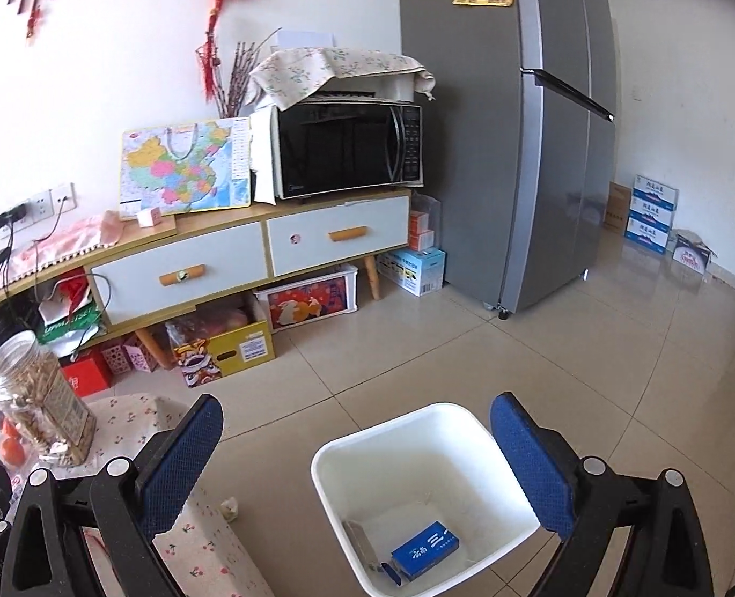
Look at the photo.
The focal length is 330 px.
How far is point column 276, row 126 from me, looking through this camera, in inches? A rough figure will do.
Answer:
27 inches.
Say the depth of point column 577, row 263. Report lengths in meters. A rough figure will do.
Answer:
It's 1.25 meters away.
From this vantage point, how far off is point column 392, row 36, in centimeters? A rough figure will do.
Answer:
The depth is 101 centimeters.
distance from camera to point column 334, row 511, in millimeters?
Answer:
I'd say 298 millimeters.
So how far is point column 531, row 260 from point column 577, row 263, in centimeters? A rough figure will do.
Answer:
roughly 50 centimeters
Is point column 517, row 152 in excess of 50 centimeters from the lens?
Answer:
Yes
